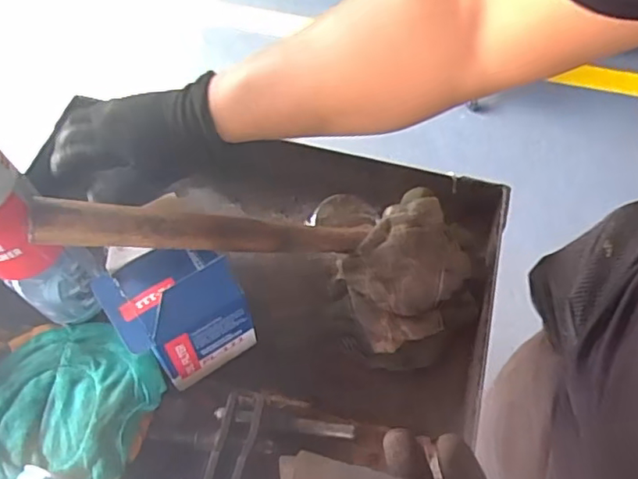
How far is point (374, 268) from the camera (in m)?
0.427
